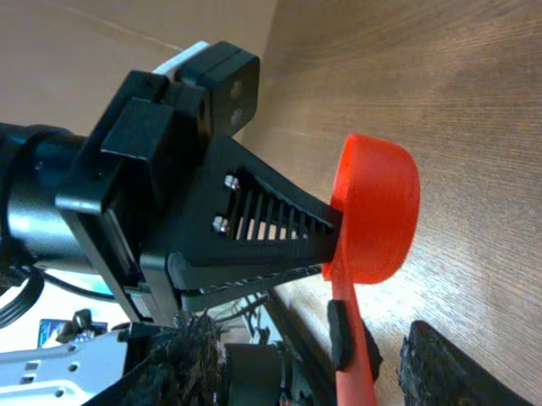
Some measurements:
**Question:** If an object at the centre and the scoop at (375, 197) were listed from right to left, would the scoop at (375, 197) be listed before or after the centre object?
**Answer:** before

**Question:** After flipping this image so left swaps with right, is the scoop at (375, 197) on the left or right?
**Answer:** left

